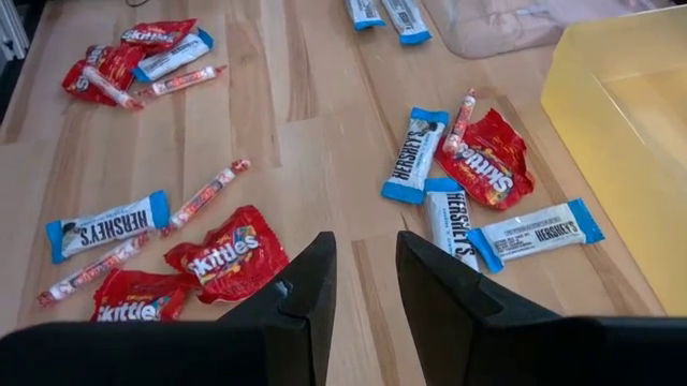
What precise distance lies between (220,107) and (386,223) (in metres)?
0.200

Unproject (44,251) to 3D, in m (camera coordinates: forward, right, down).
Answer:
(0.279, -0.238, 0.049)

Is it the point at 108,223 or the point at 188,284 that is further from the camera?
the point at 108,223

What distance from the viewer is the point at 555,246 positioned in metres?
0.248

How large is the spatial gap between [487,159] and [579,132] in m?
0.074

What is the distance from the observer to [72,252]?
0.270 meters

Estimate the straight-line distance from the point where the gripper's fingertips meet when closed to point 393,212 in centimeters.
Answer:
17.2

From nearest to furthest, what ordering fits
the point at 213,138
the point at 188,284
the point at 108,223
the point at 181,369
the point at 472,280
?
the point at 181,369 < the point at 472,280 < the point at 188,284 < the point at 108,223 < the point at 213,138

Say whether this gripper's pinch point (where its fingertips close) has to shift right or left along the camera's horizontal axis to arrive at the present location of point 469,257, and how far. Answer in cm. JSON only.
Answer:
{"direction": "right", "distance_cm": 8.1}

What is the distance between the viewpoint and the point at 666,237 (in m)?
0.218

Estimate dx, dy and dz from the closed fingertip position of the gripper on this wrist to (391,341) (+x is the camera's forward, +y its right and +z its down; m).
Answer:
(0.123, 0.023, 0.082)

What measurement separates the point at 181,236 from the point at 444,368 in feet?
0.834

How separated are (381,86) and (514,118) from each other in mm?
127

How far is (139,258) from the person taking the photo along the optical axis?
0.270m

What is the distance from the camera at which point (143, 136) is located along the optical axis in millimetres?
332

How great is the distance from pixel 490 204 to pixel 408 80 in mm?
150

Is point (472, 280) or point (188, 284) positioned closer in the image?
point (472, 280)

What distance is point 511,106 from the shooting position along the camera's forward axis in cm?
32.2

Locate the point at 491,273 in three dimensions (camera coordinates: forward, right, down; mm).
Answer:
(248, 107, 59)

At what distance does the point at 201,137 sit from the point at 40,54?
0.254 meters

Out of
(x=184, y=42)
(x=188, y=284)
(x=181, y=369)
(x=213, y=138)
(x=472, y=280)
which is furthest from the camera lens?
(x=184, y=42)

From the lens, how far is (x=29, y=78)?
0.381m

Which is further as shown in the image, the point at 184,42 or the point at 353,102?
the point at 184,42

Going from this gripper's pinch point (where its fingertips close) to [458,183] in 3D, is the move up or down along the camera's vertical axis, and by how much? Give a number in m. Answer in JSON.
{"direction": "up", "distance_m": 0.024}

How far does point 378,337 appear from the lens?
23.4cm

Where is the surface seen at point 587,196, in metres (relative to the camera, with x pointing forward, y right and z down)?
(0.274, 0.195, 0.005)

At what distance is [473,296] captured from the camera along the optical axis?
0.066 metres
